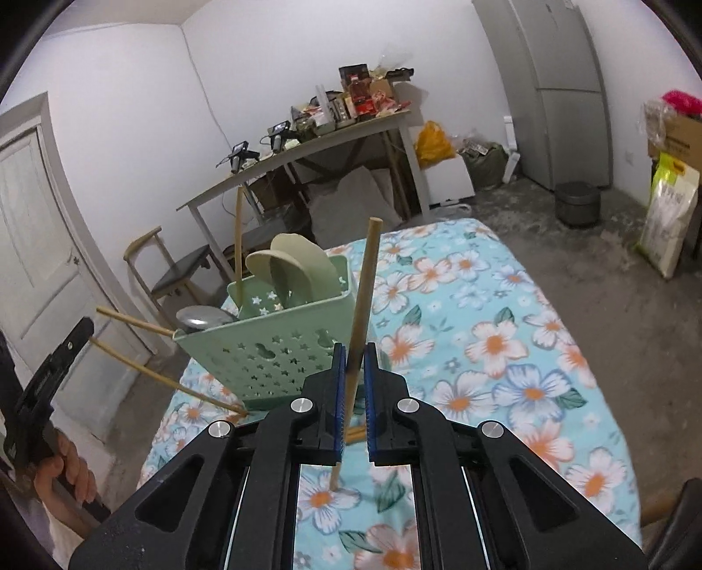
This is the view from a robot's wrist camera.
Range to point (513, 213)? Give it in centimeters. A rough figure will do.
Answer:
Its depth is about 141 centimeters.
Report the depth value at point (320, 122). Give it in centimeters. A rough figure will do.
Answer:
That's 119 centimeters.
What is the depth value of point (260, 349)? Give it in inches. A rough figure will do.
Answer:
Depth: 9 inches.
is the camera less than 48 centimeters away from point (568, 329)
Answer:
no
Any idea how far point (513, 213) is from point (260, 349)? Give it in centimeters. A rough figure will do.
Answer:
It comes to 164 centimeters.
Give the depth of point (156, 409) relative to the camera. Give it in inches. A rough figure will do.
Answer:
41 inches or so.
